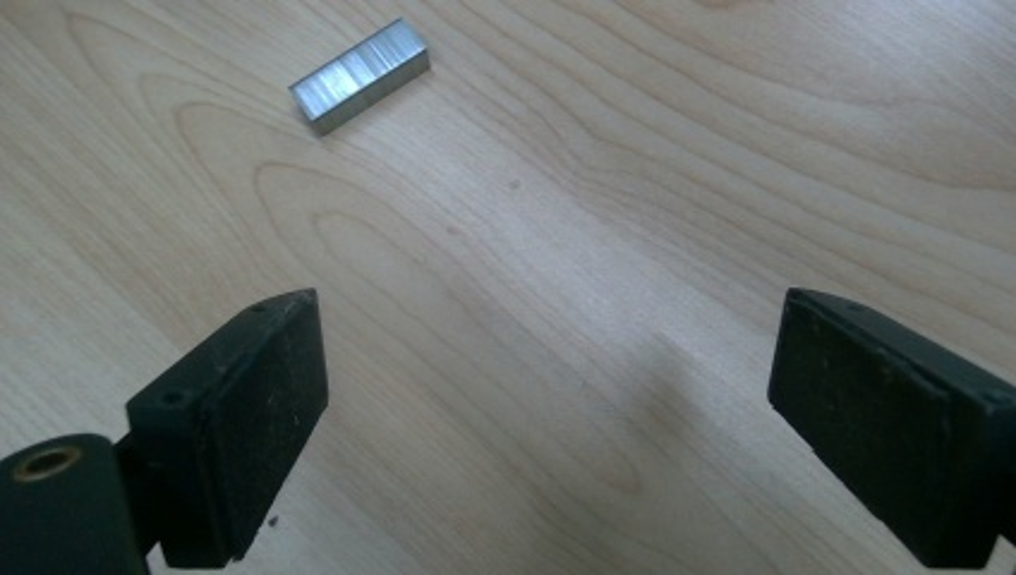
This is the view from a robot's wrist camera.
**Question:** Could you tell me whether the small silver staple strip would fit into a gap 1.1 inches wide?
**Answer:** Yes.

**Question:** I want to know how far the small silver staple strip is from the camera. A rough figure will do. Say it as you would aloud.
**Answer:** Five inches.

